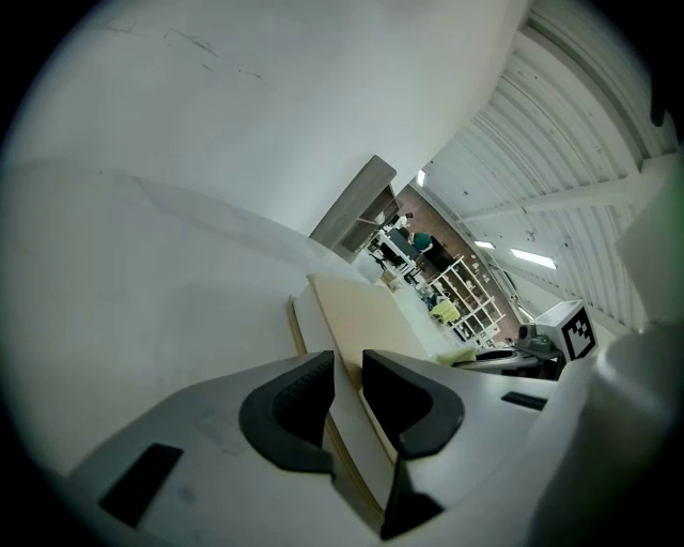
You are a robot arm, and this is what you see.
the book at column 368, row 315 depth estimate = 16.0 centimetres
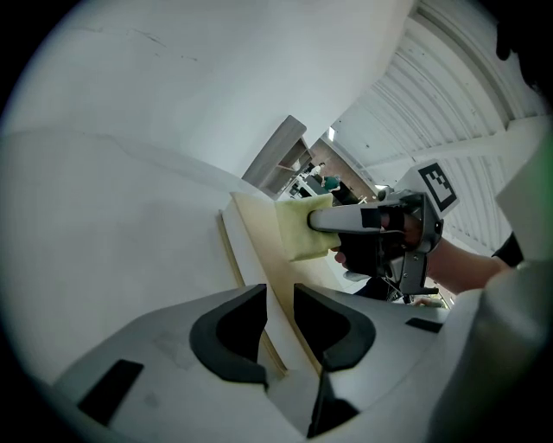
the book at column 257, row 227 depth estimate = 15.9 centimetres
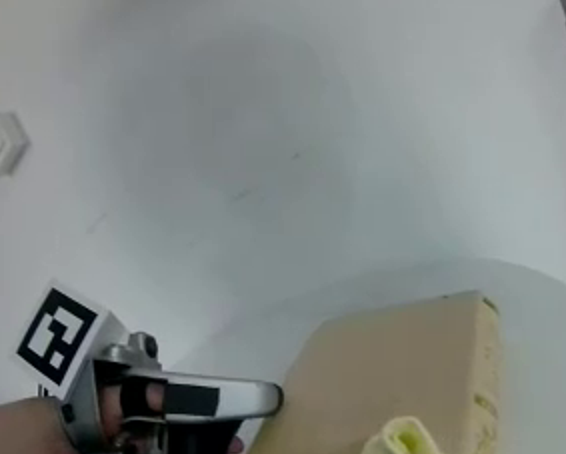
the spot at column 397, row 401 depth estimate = 13.5 centimetres
